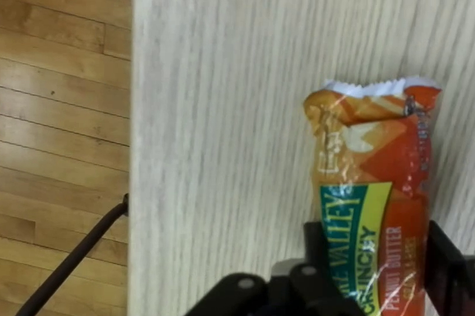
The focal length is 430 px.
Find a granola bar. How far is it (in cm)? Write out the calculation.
Location: (372, 156)
Edge pixels: (315, 202), (428, 211)
Apparent size = sqrt((428 - 315)**2 + (211 - 202)**2) = 113 px
True size ~ 4.0 cm
Depth = focal length * true size / apparent size = 430 * 4.0 / 113 = 15.2 cm
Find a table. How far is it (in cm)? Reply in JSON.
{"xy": [220, 173], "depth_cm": 17.3}
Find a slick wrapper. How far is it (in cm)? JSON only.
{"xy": [405, 217], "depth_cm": 14.8}
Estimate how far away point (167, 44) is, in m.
0.158
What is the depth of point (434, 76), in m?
0.157
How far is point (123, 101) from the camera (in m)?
0.993
